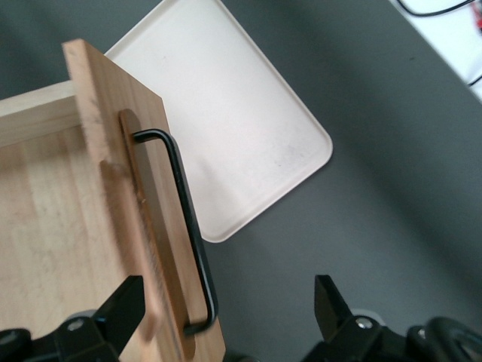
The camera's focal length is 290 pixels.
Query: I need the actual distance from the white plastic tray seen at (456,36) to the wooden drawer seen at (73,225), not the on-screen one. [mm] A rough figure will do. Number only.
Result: 583
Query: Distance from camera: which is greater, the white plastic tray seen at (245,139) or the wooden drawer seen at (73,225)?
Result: white plastic tray
